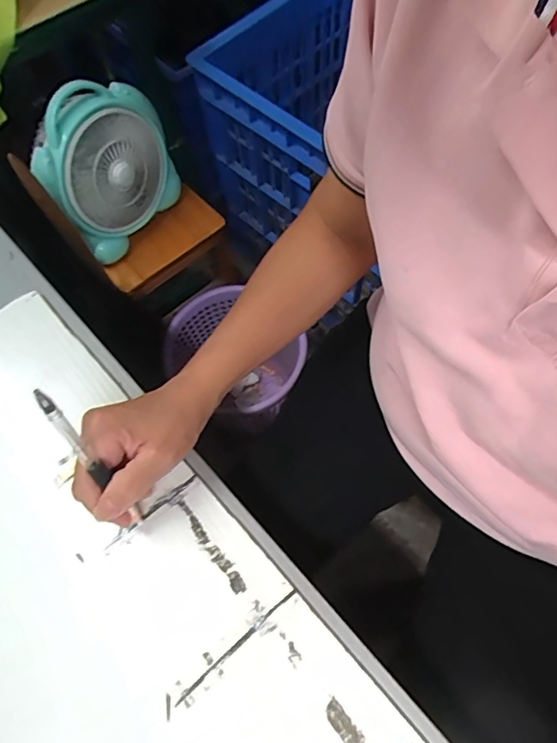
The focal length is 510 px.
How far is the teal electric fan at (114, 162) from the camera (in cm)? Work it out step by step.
Edges: (56, 90), (153, 218)
True size ≈ 25.3 cm
Size in the image = sqrt((153 - 56)^2 + (218 - 90)^2) = 161 px
Depth = focal length * true size / size in the image = 510 * 25.3 / 161 = 80.1 cm
